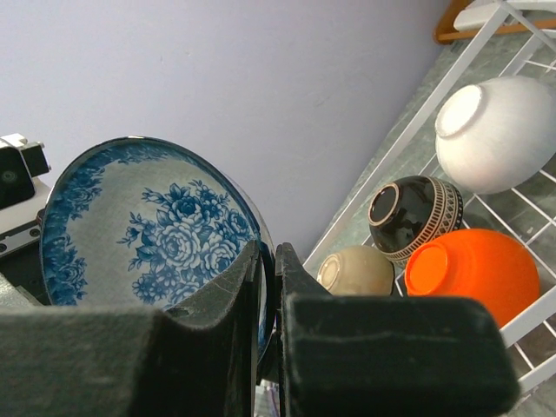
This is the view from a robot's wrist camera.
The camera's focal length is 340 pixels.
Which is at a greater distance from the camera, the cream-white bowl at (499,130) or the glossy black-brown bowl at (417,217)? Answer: My answer is the glossy black-brown bowl.
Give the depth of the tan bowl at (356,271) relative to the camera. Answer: Roughly 40.6 centimeters from the viewpoint.
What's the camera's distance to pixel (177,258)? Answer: I'd estimate 18.7 centimeters.
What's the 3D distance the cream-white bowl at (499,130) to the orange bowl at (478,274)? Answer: About 12.7 centimeters.
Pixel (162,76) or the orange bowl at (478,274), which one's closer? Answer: the orange bowl at (478,274)
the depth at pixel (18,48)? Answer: Its depth is about 61.1 centimeters.
